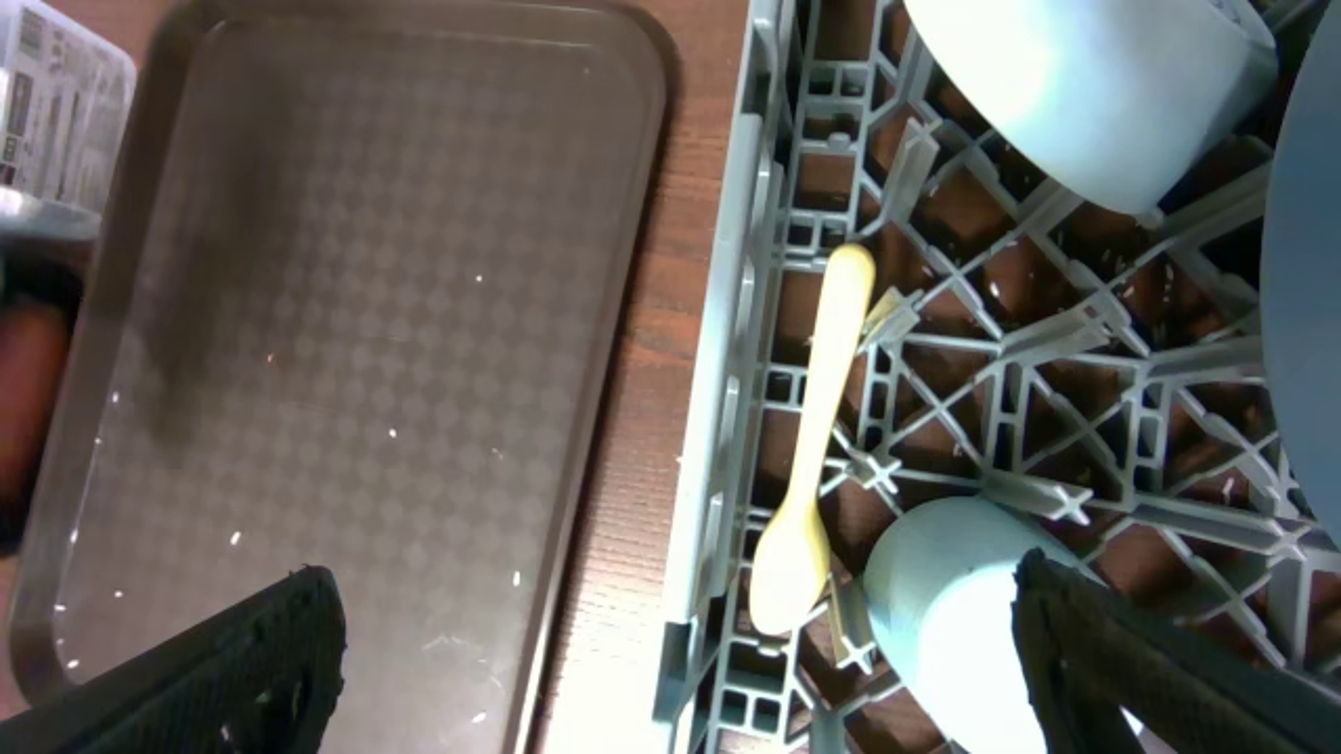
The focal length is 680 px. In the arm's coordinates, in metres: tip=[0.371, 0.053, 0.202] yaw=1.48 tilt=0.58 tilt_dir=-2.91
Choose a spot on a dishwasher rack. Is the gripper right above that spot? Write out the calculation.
Dishwasher rack: at (1073, 451)
Where the gripper would land: (761, 510)
Error right in the image: about 0.123 m
Error up in the image: about 0.025 m
Image right, in the arm's axes = (cos(yaw), sin(yaw)) = (cos(1.48), sin(1.48)) = (0.091, 0.996)
Image up, in the arm's axes = (-sin(yaw), cos(yaw)) = (-0.996, 0.091)
Move = error right * image right + error up * image up = 0.123 * (0.091, 0.996) + 0.025 * (-0.996, 0.091) = (-0.014, 0.125) m
Goal = tip + move = (0.371, 0.053) + (-0.014, 0.125) = (0.357, 0.178) m
Distance to move = sqrt((-0.014)^2 + 0.125^2) = 0.126 m
Lined up (within 0.02 m)? 0.126 >= 0.02, so no
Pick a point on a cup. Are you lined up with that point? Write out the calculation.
Cup: at (1111, 82)
Where the gripper would land: (761, 510)
Error right in the image: about 0.103 m
Error up in the image: about 0.125 m
Image right, in the arm's axes = (cos(yaw), sin(yaw)) = (cos(1.48), sin(1.48)) = (0.091, 0.996)
Image up, in the arm's axes = (-sin(yaw), cos(yaw)) = (-0.996, 0.091)
Move = error right * image right + error up * image up = 0.103 * (0.091, 0.996) + 0.125 * (-0.996, 0.091) = (-0.115, 0.114) m
Goal = tip + move = (0.371, 0.053) + (-0.115, 0.114) = (0.256, 0.167) m
Distance to move = sqrt((-0.115)^2 + 0.114^2) = 0.162 m
Lined up (within 0.02 m)? 0.162 >= 0.02, so no
